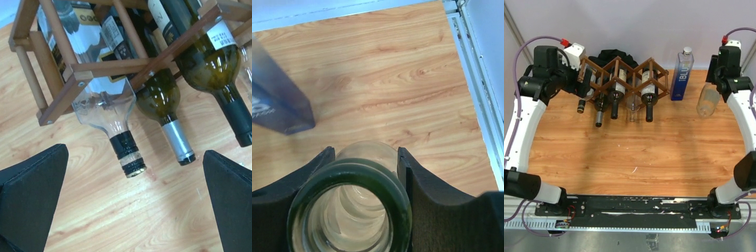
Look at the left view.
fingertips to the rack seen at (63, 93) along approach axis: 10.1 centimeters
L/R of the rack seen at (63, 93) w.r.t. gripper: left
